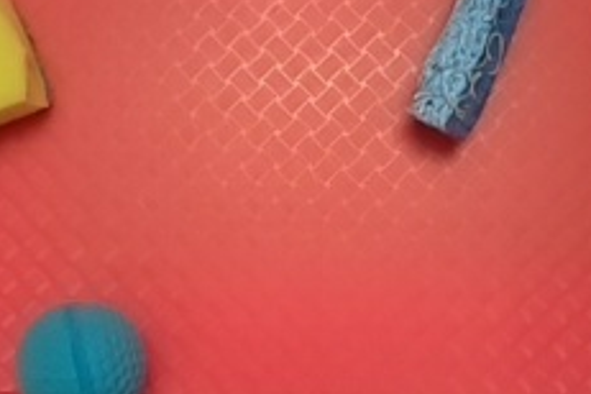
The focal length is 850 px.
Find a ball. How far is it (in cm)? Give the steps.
Location: (85, 367)
Endpoints: (19, 369), (147, 369)
Span in pixels = 147 - 19 = 128 px
Actual span ~ 3.9 cm
Distance from the camera = focal length * actual span / span in pixels = 850 * 3.9 / 128 = 25.9 cm
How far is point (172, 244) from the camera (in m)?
0.29
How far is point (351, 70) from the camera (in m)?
0.30
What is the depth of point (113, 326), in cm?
26.3
